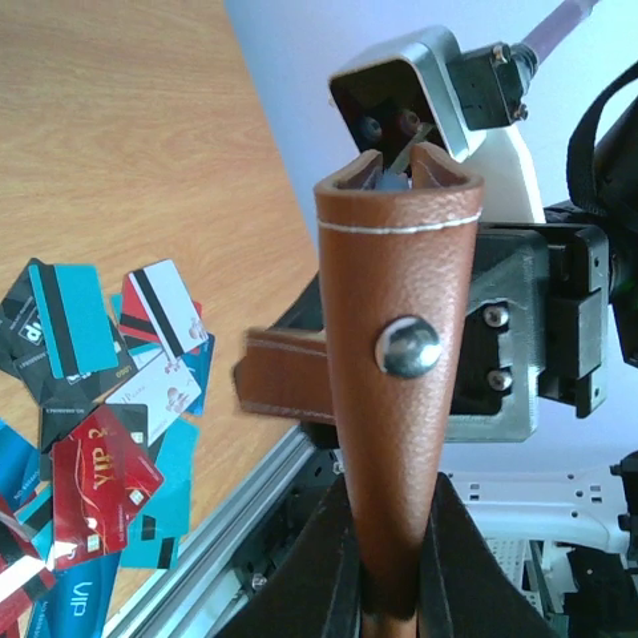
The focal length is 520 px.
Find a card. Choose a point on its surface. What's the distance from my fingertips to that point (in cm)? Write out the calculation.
Where the fingertips would meet: at (390, 499), depth ~ 9.5 cm
Card: at (67, 289), depth ~ 39.6 cm
Ahead = object depth - fingertip depth = 39.6 - 9.5 = 30.1 cm
Right of the fingertips ~ -24.6 cm
Down from the fingertips ~ -5.4 cm
Distance = sqrt(ahead**2 + right**2 + down**2) = sqrt(30.1**2 + (-24.6)**2 + (-5.4)**2) = 39.2 cm
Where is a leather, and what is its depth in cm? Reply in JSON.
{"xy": [395, 249], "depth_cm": 5.0}
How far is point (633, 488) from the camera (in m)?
0.432
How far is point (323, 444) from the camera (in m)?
0.136
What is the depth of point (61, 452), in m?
0.366
